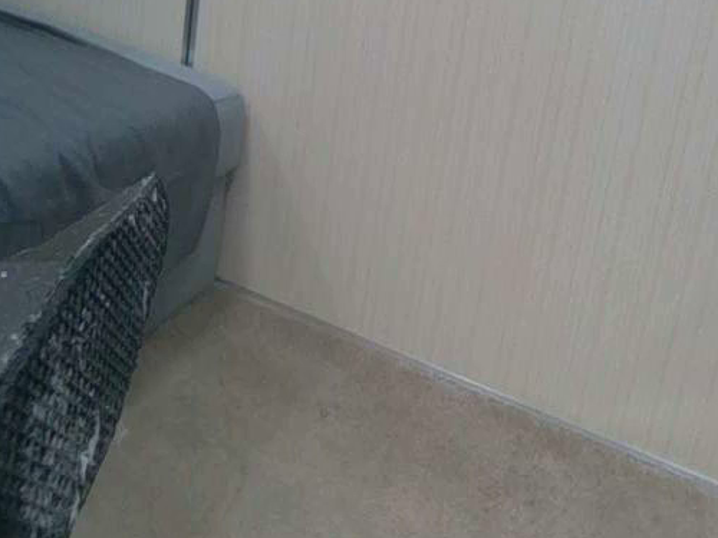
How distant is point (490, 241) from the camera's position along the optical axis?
3.663 feet

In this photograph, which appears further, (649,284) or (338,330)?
(338,330)

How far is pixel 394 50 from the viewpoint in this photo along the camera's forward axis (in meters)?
1.098

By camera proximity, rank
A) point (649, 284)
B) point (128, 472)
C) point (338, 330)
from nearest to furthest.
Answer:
1. point (128, 472)
2. point (649, 284)
3. point (338, 330)

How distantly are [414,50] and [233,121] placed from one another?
1.029 feet

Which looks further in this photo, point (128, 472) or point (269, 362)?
point (269, 362)

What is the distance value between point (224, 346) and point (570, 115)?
0.600 metres

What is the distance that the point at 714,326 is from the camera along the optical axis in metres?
1.027

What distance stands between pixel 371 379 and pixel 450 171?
0.280 meters

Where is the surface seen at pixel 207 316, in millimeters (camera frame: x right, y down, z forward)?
(-251, 58, 1197)

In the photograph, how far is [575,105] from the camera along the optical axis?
40.24 inches

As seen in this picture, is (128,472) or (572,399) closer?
(128,472)

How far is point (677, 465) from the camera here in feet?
3.618

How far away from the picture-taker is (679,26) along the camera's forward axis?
3.104 ft

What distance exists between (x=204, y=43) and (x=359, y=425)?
1.836ft

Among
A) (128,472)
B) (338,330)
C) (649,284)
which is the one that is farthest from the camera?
(338,330)

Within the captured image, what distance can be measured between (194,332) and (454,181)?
1.486 feet

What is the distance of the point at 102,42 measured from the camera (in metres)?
1.199

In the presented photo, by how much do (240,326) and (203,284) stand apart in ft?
0.369

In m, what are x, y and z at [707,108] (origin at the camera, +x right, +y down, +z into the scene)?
(0.496, -0.170, 0.959)

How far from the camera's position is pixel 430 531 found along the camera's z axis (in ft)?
2.938

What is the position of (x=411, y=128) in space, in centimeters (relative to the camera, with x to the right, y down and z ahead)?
(8.5, -17.0, 111.7)

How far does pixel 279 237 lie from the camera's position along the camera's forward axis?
1248 millimetres
